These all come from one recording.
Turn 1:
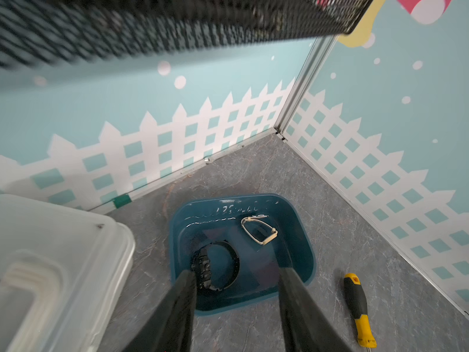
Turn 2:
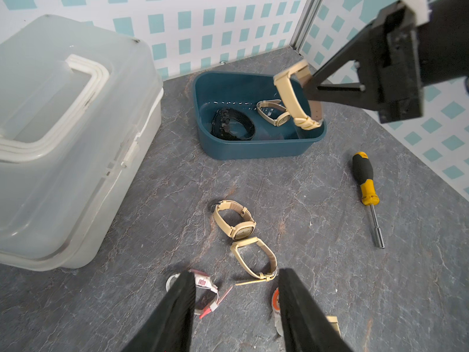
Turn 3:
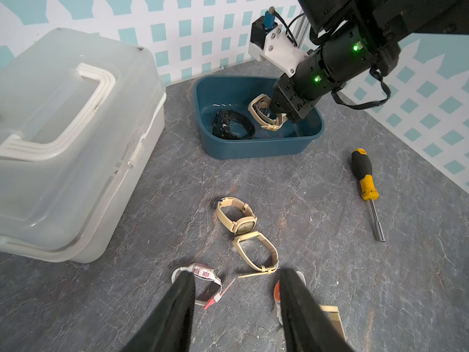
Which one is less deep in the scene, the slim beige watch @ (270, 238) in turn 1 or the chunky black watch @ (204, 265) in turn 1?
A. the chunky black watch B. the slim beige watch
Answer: A
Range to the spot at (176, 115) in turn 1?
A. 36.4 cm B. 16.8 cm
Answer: A
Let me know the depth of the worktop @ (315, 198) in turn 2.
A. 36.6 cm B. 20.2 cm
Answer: A
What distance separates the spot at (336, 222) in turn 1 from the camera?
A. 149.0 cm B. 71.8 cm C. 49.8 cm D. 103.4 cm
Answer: C
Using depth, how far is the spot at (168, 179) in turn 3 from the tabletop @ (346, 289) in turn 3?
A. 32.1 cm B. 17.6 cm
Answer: A
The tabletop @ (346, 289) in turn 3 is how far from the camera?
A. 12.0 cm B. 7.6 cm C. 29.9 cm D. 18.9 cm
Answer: C
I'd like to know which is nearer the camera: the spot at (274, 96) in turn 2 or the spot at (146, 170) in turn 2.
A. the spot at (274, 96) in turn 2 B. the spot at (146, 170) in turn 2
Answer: B
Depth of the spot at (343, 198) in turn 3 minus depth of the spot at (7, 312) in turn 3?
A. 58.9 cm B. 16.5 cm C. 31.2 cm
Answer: B
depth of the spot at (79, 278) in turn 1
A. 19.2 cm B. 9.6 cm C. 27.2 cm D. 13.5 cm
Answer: A
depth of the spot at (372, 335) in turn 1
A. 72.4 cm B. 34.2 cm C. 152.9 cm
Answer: B
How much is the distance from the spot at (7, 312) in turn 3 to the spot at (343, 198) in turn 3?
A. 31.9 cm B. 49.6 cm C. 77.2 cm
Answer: B
